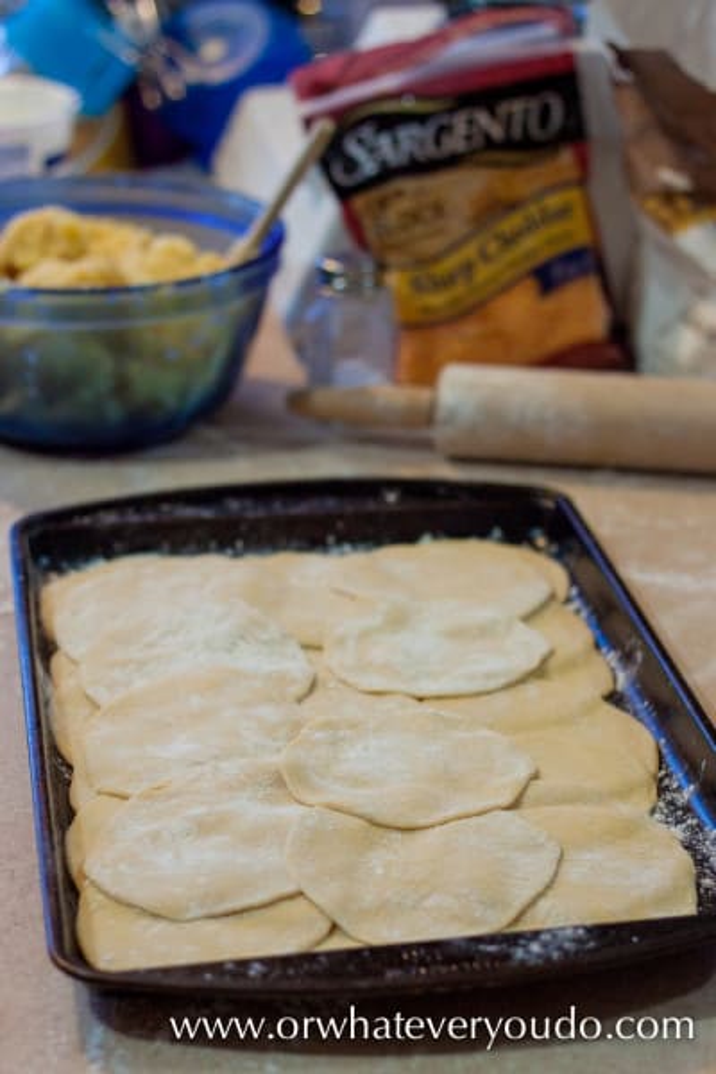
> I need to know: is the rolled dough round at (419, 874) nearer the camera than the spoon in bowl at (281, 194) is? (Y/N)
Y
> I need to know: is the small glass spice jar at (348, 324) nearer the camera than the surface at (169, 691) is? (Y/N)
N
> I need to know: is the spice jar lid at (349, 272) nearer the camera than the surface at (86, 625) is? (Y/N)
N
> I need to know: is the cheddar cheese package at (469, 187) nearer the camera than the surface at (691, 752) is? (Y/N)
N
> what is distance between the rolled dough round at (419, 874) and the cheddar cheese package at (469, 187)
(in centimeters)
They're about 57.3cm apart.
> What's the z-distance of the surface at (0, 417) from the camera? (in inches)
The surface at (0, 417) sits about 47.8in away.
